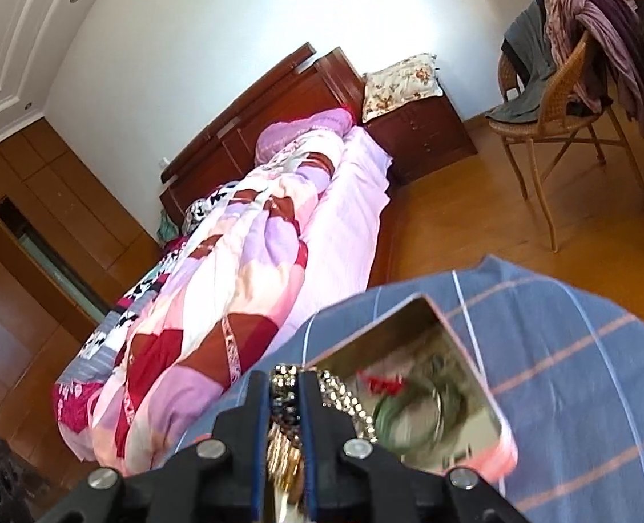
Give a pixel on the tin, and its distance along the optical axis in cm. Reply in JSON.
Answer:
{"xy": [482, 392], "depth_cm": 17.7}

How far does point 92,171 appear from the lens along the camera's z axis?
10.119ft

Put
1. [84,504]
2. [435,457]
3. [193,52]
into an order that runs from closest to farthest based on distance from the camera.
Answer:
[84,504] → [435,457] → [193,52]

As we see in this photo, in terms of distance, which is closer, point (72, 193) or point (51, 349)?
point (51, 349)

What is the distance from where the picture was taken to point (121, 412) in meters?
0.79

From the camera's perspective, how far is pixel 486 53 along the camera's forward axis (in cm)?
171.6

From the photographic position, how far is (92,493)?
50 millimetres

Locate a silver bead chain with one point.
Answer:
(282, 392)

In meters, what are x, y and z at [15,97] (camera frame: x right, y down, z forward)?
(-2.753, -1.670, 2.049)

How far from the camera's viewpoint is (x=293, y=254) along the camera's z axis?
3.121 ft

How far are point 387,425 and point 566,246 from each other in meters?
1.07

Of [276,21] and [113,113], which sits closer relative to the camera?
[276,21]

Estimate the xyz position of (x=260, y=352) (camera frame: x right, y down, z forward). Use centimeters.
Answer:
(-13.0, 19.5, 72.4)

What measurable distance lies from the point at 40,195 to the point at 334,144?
9.412 ft

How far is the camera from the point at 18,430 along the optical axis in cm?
172.8

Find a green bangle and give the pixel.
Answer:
(408,412)

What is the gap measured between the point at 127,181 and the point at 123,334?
246.8cm

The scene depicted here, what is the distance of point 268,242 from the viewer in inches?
37.51

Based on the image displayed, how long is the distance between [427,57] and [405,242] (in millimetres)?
1138

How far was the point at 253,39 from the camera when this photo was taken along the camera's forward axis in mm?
2023
